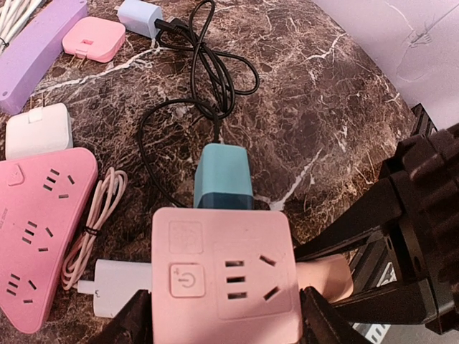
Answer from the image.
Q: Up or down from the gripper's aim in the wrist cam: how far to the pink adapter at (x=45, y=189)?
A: Up 1.8 cm.
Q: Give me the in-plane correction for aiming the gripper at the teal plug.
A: Left 0.3 cm, up 3.6 cm.
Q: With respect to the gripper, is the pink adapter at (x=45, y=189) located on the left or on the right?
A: Left.
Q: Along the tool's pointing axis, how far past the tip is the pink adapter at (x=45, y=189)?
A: 6.4 cm.
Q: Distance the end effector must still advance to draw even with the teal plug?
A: 4.7 cm.
